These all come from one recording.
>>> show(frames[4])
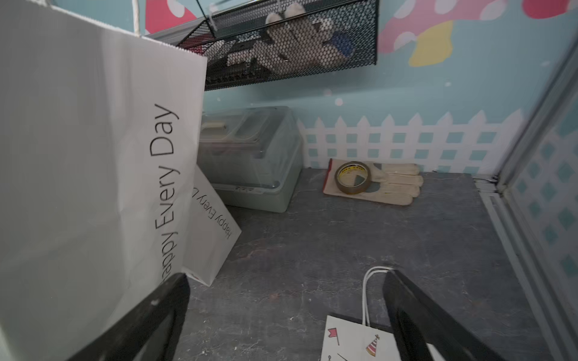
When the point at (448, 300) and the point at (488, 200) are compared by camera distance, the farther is the point at (488, 200).
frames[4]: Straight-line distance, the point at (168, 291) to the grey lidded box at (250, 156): 394 mm.
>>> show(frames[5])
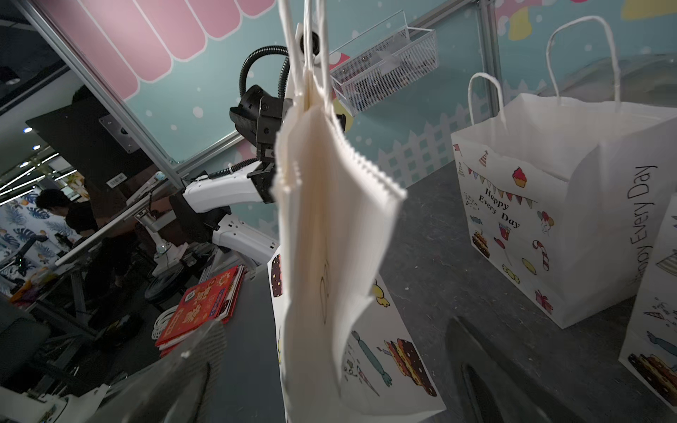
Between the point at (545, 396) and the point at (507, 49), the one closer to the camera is the point at (545, 396).
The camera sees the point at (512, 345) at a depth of 385 mm.
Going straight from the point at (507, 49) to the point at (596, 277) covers 662 mm.
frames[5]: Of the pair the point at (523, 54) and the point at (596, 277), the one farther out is the point at (523, 54).
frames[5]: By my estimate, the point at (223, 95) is 668 mm from the camera.
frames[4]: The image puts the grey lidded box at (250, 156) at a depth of 464 mm.
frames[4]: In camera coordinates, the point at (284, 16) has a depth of 295 mm.
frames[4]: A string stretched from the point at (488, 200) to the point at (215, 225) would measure 648 mm.
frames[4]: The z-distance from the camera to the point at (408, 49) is 423 mm.
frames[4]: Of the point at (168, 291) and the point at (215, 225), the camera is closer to the point at (168, 291).
